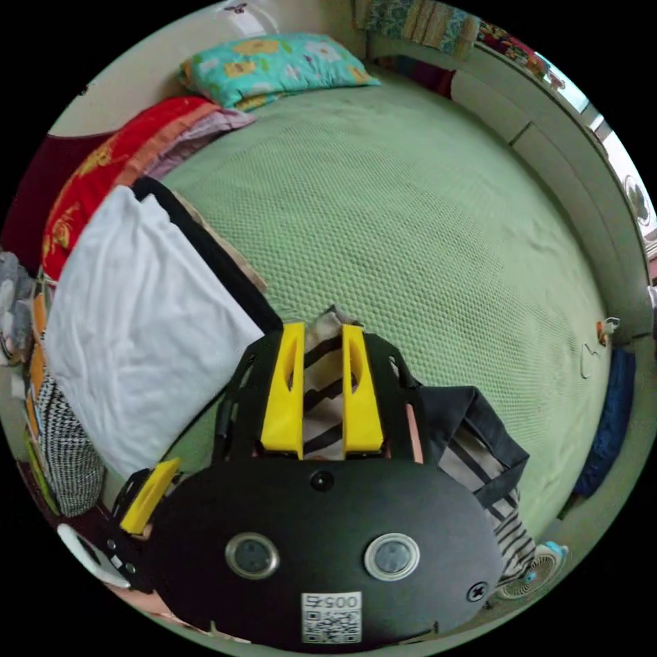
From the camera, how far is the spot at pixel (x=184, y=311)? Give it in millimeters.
155
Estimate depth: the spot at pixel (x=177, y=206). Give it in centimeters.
17.7
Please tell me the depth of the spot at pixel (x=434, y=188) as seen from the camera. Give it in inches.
9.9
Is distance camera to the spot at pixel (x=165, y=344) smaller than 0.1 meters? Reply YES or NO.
NO
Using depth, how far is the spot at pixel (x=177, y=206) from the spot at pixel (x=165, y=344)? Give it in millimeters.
181
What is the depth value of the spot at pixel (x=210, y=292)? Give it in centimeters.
16.2
